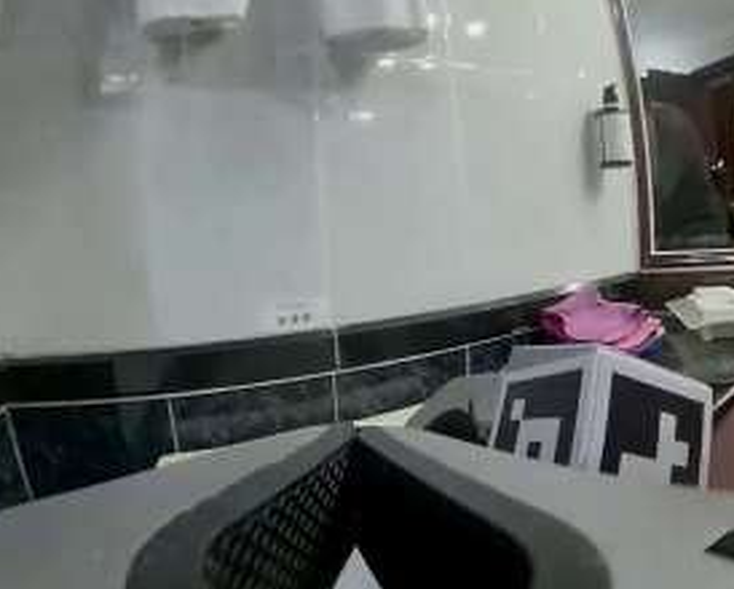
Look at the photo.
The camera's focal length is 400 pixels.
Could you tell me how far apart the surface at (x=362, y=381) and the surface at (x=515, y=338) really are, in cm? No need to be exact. I get 29 centimetres.
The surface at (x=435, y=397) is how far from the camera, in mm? Its depth is about 265 millimetres.
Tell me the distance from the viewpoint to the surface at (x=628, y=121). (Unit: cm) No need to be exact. Approximately 66 centimetres.
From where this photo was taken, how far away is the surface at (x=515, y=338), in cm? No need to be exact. 71 centimetres from the camera.
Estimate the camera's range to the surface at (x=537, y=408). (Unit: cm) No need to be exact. Depth: 14 centimetres.
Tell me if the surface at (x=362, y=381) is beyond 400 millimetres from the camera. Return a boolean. true
